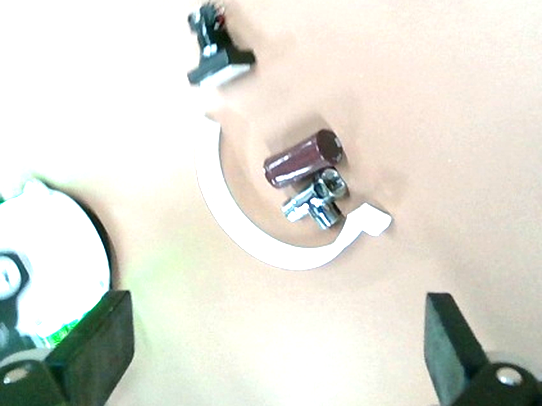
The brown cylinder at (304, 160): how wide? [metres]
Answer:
0.026 meters.
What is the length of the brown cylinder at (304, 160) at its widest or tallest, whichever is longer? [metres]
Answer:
0.066 meters.
